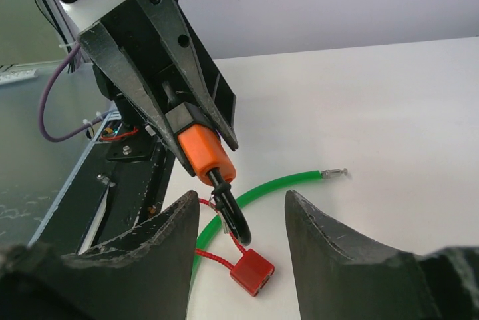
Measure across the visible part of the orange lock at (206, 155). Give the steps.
Actual size ~ 2.0 cm
Opposite edges: (192, 164), (222, 147)
Size in pixels = sqrt((222 - 192)**2 + (164 - 147)**2) = 34 px
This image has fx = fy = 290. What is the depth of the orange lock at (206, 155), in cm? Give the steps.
Depth = focal length * actual size / size in pixels = 290 * 2.0 / 34 = 17.1 cm
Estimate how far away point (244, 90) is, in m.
0.557
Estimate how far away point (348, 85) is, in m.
0.526
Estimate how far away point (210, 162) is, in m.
0.151
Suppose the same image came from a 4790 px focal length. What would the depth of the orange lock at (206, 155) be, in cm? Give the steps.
Depth = focal length * actual size / size in pixels = 4790 * 2.0 / 34 = 281.8 cm
